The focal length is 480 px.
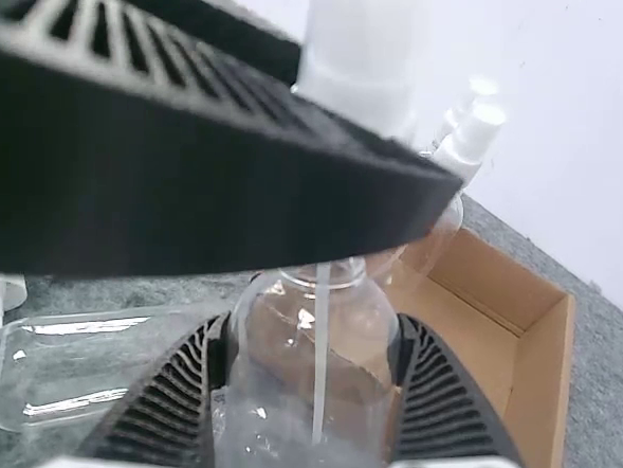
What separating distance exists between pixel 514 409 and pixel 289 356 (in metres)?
0.211

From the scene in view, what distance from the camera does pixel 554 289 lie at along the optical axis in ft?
1.009

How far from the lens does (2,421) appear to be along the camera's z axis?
0.612ft

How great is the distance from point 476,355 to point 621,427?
0.353 feet

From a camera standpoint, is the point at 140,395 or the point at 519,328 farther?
the point at 519,328

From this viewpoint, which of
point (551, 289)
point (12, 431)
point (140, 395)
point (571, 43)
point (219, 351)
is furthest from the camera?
point (571, 43)

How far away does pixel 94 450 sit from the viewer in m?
0.079

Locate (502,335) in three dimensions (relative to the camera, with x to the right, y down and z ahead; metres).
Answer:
(0.133, 0.070, 0.330)

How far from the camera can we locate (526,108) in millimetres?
421

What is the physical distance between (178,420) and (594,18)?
42.3 cm

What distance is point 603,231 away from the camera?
41.3 centimetres

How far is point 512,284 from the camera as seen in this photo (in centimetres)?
32.0

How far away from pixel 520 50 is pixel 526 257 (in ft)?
0.598

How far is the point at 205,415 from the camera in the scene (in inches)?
3.70

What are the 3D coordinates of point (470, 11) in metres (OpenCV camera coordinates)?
(0.143, -0.200, 0.425)

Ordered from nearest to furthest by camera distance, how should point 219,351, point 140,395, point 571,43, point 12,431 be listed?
point 140,395 < point 219,351 < point 12,431 < point 571,43

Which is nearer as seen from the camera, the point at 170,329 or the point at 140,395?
the point at 140,395

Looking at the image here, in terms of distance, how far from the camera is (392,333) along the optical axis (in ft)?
0.390

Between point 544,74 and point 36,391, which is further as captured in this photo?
point 544,74

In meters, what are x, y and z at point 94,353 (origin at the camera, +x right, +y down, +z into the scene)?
(-0.098, 0.054, 0.220)

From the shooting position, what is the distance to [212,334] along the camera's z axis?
0.120 meters

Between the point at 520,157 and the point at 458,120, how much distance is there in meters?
0.231
